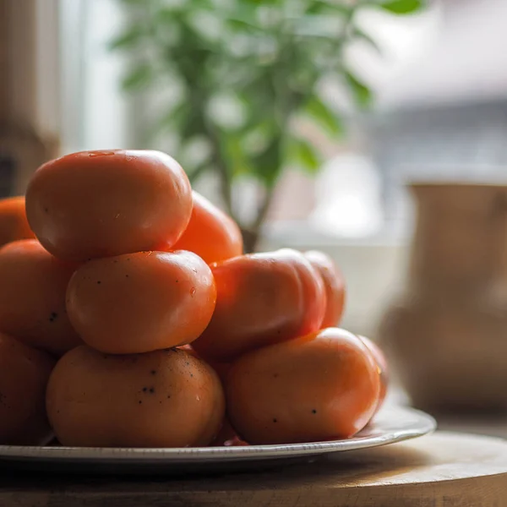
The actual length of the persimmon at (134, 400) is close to 74 millimeters.
